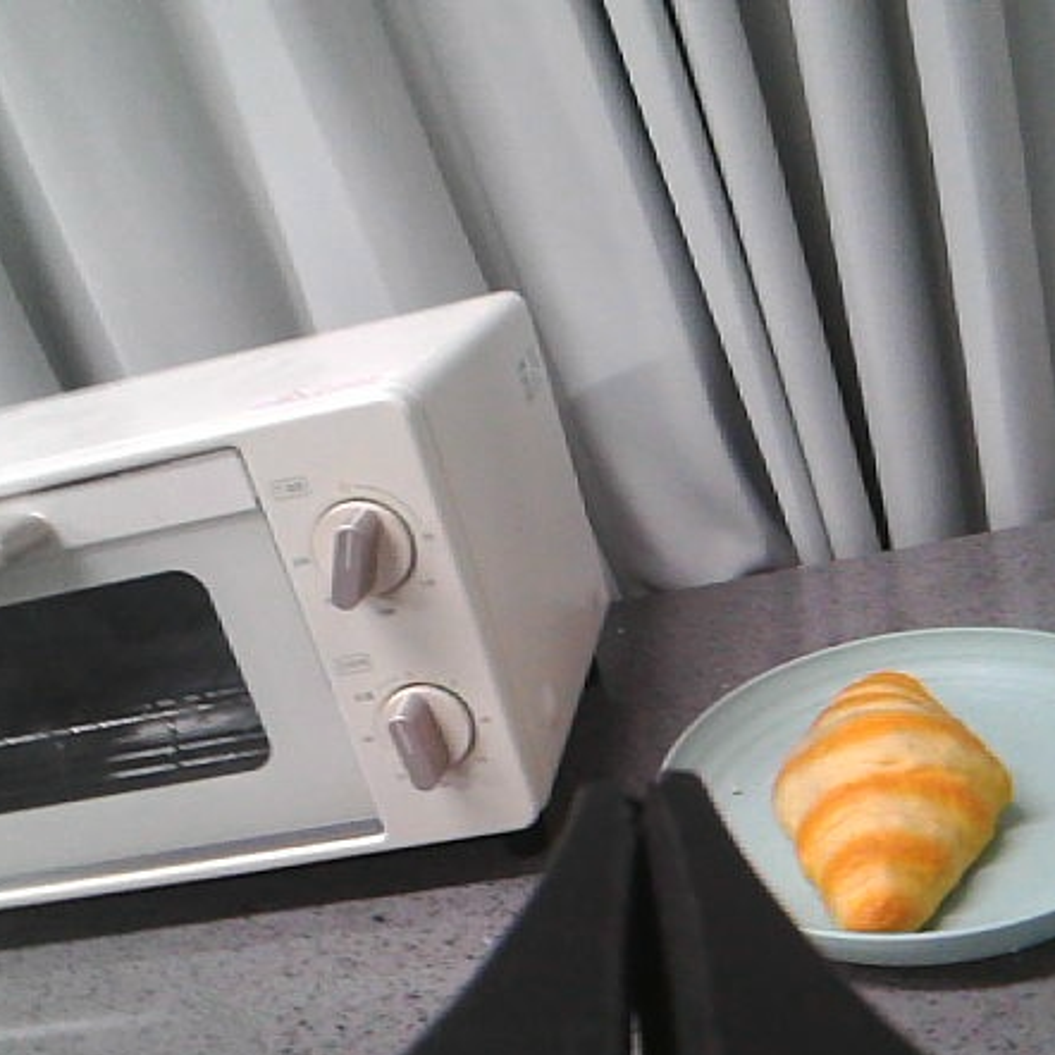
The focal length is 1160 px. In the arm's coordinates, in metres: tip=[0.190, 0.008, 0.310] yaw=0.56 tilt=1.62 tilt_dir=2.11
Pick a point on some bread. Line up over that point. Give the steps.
Bread: at (889, 800)
Where the gripper would land: below the image
Gap right in the image ≈ 0.042 m
Gap up in the image ≈ 0.244 m
Image right, in the arm's axes = (cos(yaw), sin(yaw)) = (cos(0.56), sin(0.56)) = (0.847, 0.531)
Image up, in the arm's axes = (-sin(yaw), cos(yaw)) = (-0.531, 0.847)
Move = gap right · image right + gap up · image up = 0.042 · (0.847, 0.531) + 0.244 · (-0.531, 0.847) = (-0.094, 0.229) m
New position = tip + move = (0.190, 0.008) + (-0.094, 0.229) = (0.096, 0.237) m
Distance to move = √((-0.094)² + 0.229²) = 0.248 m
Already lined up (within 0.02 m)? 0.248 ≥ 0.02, so no
